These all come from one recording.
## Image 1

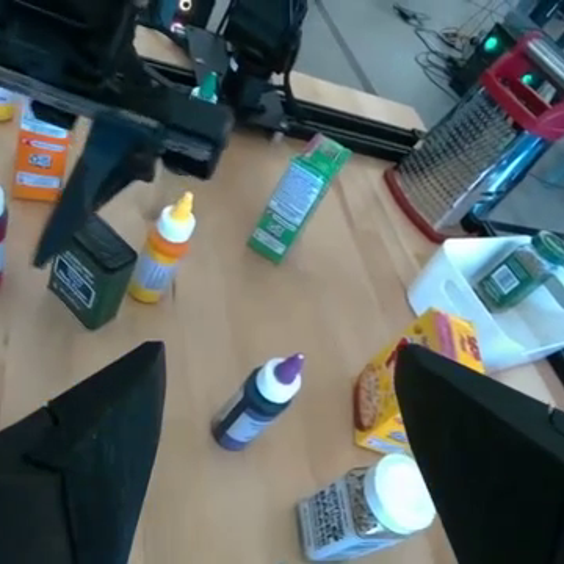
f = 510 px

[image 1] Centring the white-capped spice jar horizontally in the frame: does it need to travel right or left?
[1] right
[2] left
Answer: 2
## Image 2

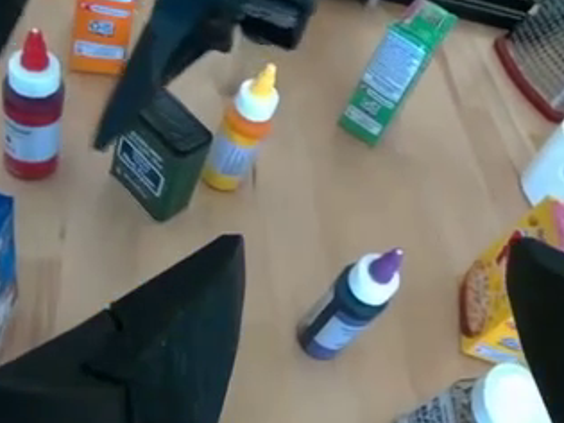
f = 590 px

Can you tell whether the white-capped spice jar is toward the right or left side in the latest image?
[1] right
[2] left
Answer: 1
